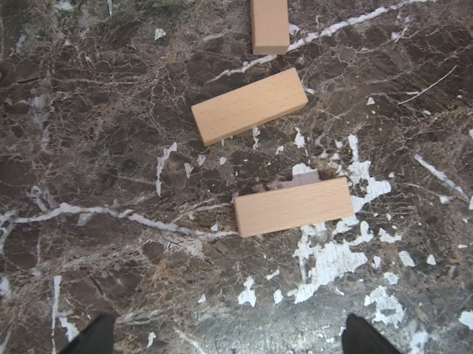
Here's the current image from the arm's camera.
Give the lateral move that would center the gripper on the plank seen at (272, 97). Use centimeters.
right by 3.4 centimeters
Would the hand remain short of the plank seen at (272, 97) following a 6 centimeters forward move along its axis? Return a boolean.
true
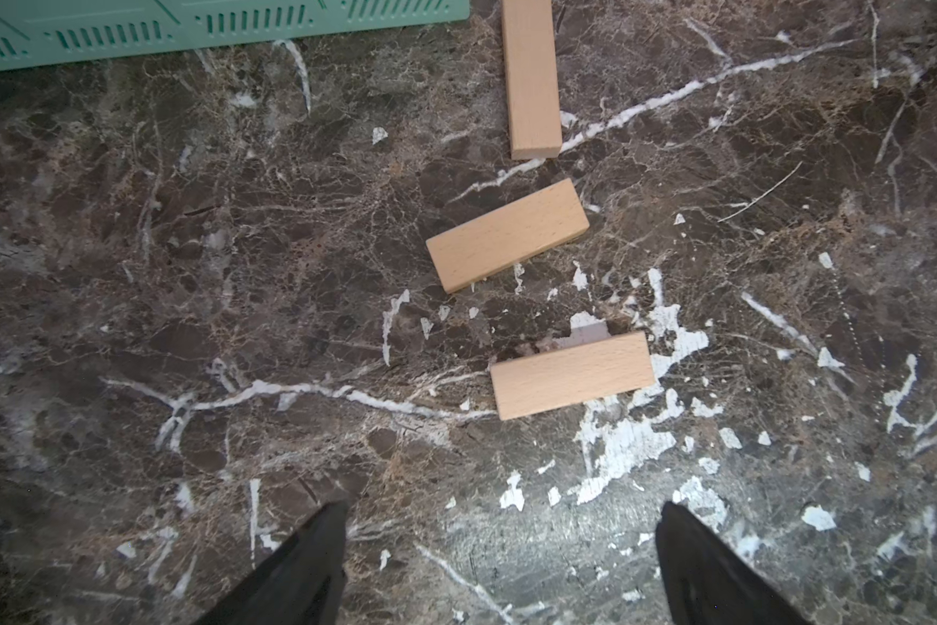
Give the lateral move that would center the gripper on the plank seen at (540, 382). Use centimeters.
right by 2.0 centimeters
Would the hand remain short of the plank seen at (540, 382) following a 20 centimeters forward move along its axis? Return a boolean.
false
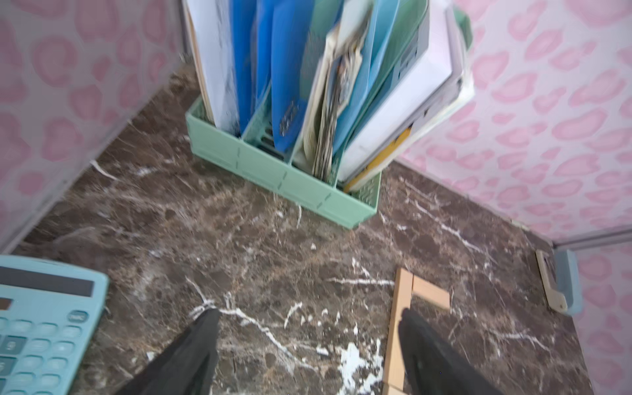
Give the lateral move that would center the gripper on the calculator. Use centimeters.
left by 27.3 centimeters
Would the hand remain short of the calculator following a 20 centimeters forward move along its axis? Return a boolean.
false
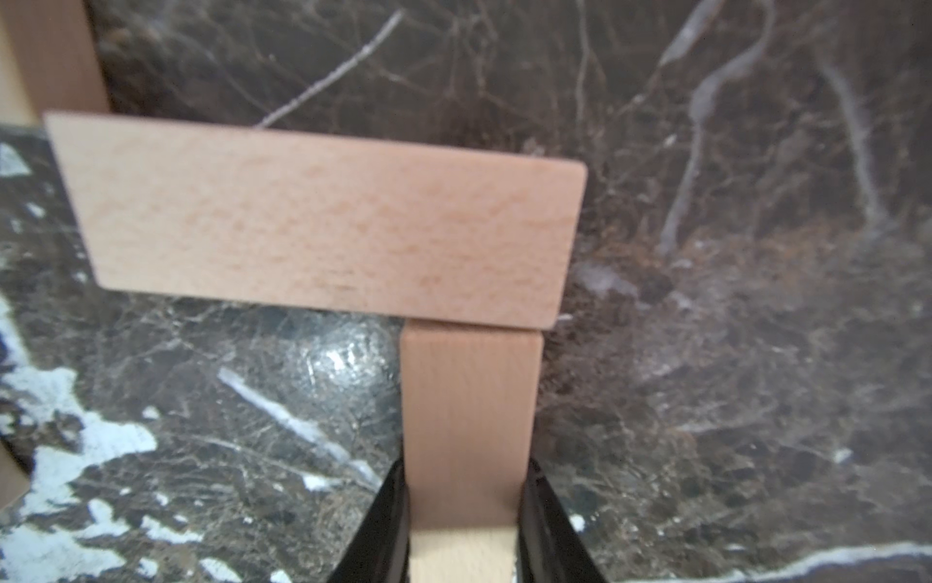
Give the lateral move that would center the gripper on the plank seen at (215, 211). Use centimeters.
left by 4.5 centimeters
